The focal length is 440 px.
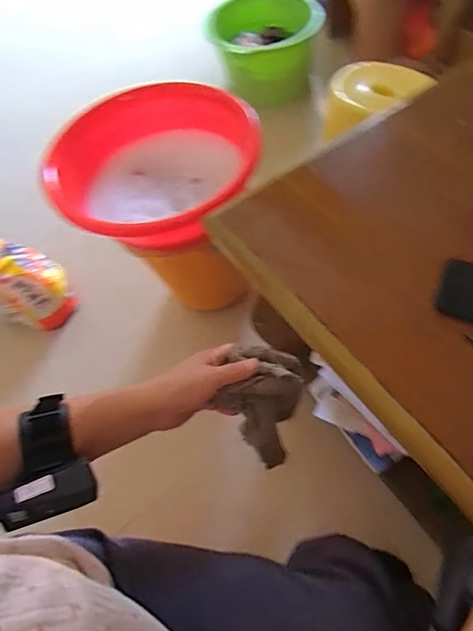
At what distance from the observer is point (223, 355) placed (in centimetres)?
48.7

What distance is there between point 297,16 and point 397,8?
1.407 feet

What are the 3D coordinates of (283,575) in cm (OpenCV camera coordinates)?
(5.1, 25.1, 43.7)

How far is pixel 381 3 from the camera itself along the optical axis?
4.961ft

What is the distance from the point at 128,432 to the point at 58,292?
78.0 centimetres

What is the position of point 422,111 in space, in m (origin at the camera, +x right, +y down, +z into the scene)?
(0.302, -0.331, 0.650)

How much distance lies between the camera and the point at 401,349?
51.5 centimetres

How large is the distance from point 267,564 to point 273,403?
0.157 meters

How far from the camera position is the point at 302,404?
1.050 m

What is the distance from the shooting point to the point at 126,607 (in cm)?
32.9

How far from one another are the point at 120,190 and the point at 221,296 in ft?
1.177

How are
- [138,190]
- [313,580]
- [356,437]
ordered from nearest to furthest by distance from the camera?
1. [313,580]
2. [356,437]
3. [138,190]

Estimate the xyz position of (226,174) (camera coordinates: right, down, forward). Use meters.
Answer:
(-0.010, -0.273, 0.856)

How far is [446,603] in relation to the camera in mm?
307

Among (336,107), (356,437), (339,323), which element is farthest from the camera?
(336,107)

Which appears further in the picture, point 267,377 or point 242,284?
point 242,284

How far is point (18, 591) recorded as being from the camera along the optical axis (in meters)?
0.276

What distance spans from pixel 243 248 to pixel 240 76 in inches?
41.22

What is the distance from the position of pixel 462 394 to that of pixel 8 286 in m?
0.985

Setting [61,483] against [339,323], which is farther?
[339,323]

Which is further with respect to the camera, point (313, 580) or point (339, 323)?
point (339, 323)

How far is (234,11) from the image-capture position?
145.2cm

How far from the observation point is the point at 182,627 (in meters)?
0.411
